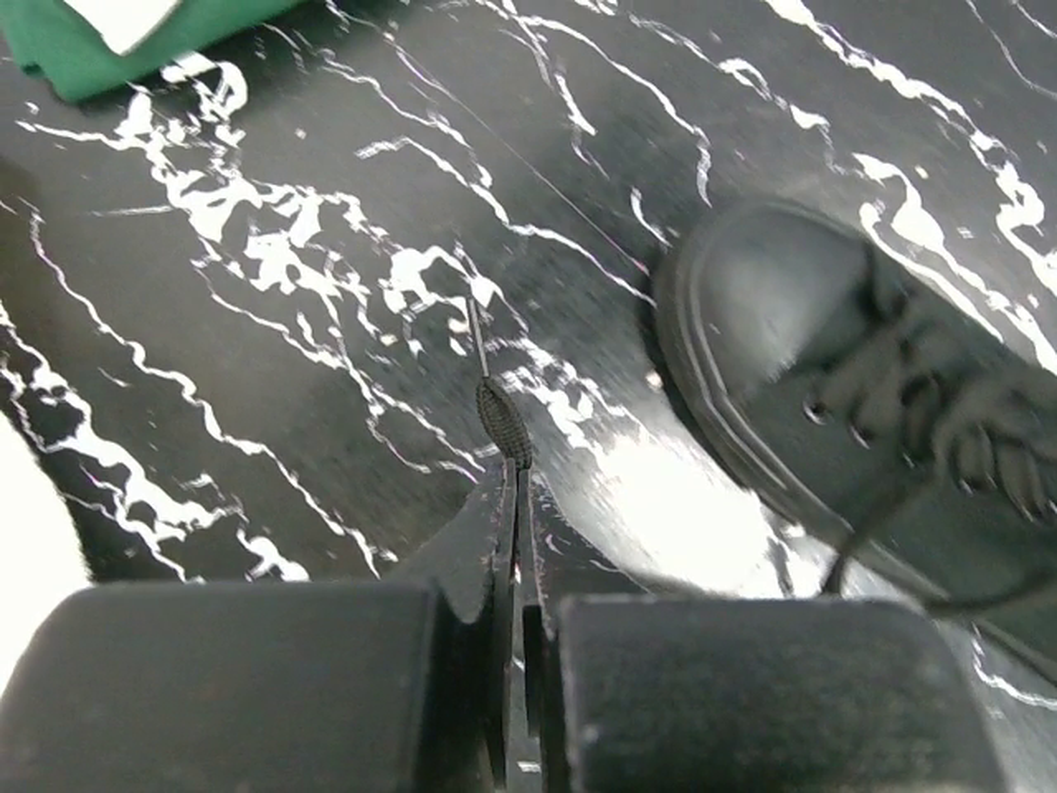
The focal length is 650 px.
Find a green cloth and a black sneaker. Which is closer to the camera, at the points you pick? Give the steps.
Green cloth: at (53, 42), depth: about 24.9 cm
Black sneaker: at (846, 392), depth: about 19.6 cm
Depths: 19.6 < 24.9
Closer: black sneaker
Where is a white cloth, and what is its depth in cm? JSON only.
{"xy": [129, 33], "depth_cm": 24.1}
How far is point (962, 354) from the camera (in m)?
0.193
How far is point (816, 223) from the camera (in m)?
0.208
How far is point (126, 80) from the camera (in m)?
0.256
